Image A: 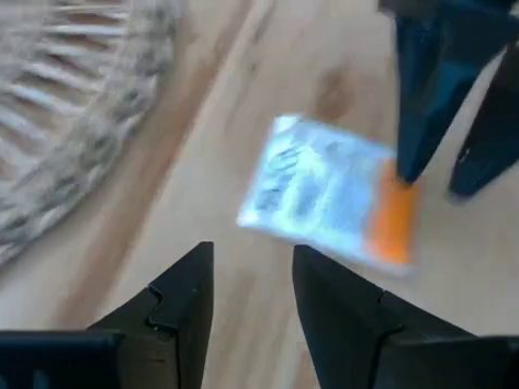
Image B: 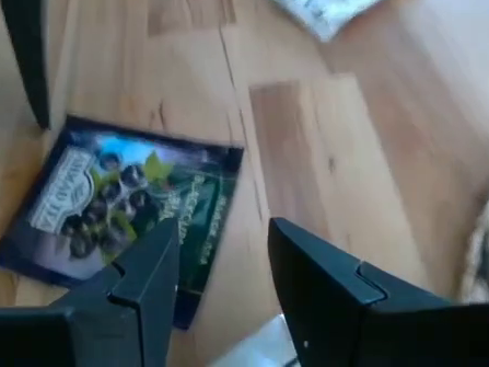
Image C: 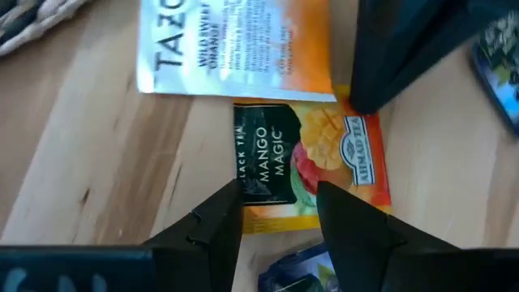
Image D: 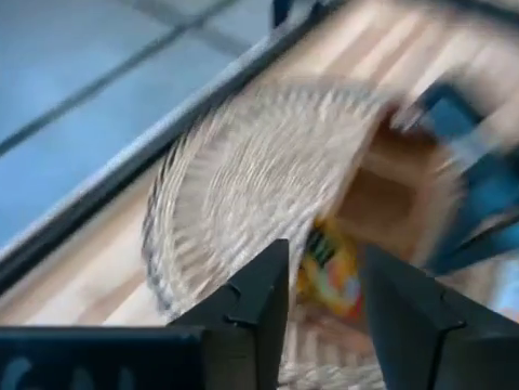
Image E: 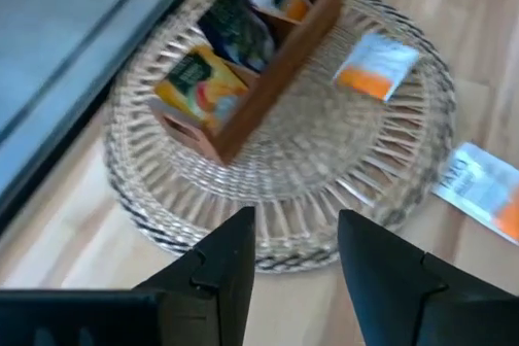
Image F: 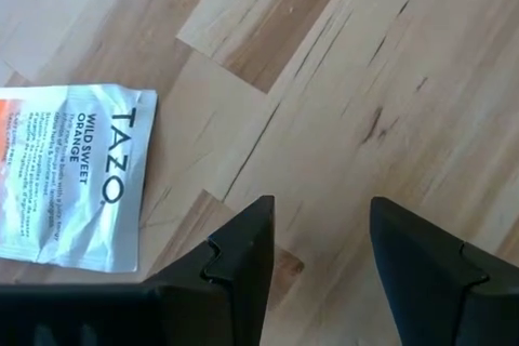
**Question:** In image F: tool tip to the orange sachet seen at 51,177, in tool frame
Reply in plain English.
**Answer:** To get to the orange sachet seen at 51,177: 100 mm left, 4 mm up and 20 mm forward.

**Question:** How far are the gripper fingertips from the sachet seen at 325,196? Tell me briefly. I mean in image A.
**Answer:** About 81 mm from the sachet seen at 325,196.

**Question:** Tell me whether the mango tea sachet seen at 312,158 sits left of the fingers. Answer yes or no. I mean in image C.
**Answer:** no

